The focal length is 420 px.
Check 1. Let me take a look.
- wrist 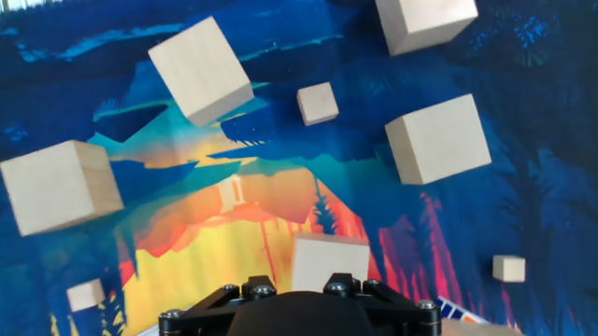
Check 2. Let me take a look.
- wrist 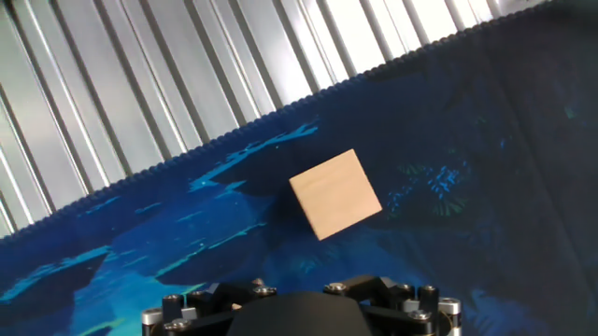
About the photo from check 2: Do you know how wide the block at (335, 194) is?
62 mm.
